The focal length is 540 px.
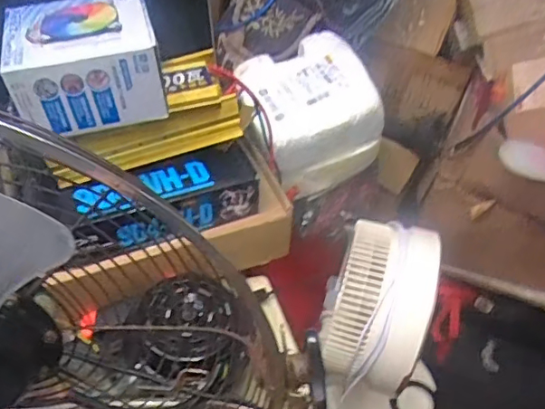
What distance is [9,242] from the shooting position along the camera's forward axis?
25.1 centimetres

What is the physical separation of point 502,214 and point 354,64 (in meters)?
0.40

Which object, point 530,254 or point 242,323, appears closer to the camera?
point 242,323

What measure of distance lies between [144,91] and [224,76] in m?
0.14

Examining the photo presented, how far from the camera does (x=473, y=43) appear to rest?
0.98 m

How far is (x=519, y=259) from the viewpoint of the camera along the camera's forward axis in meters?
1.10

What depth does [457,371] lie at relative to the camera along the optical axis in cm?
126.9

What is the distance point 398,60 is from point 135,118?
62.3cm

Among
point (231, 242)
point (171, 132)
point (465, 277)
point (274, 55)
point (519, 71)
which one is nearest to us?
point (171, 132)

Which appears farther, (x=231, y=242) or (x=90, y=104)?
(x=231, y=242)

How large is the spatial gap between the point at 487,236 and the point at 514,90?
0.965 ft

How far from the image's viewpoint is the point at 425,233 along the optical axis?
2.689 ft

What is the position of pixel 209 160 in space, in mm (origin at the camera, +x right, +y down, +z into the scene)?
(-75, -52, 648)

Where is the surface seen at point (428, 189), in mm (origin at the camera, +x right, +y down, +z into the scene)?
(306, -28, 1052)

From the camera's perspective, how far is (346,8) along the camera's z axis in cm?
93.6

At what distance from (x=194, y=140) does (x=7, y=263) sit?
1.241 ft

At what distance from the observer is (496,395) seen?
4.015 feet

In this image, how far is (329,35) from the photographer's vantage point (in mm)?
940

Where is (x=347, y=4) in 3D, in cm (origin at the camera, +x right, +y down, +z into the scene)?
(12.5, -33.3, 92.3)

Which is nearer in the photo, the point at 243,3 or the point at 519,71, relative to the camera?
the point at 519,71

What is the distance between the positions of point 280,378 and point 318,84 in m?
0.59

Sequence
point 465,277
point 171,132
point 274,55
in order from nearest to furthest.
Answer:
1. point 171,132
2. point 274,55
3. point 465,277

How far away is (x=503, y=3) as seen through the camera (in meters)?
0.95
